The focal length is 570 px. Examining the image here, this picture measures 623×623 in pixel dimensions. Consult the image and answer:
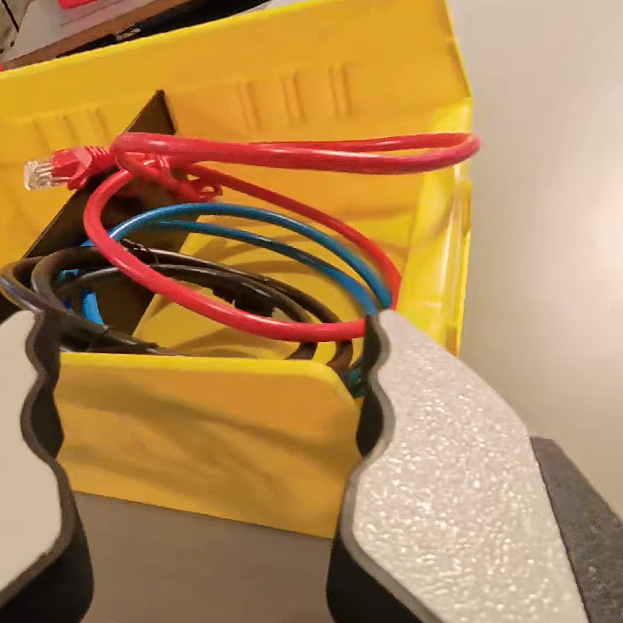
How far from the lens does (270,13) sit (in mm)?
268

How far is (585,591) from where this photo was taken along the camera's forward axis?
71mm

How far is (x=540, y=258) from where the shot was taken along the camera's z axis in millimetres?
271

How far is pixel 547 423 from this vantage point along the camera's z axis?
8.25 inches

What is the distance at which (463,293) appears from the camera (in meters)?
0.255

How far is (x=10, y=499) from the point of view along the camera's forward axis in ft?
0.229

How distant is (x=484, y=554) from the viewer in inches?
2.89

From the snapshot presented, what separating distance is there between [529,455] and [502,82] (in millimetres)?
358

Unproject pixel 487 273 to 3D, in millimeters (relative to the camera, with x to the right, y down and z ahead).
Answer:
(74, -15, 271)

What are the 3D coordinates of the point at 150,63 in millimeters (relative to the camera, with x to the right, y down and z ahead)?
(-84, -125, 290)

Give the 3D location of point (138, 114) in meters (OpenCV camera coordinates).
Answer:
(-0.087, -0.096, 0.278)

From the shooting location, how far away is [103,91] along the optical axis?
0.303 metres

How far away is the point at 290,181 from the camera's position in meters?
0.312
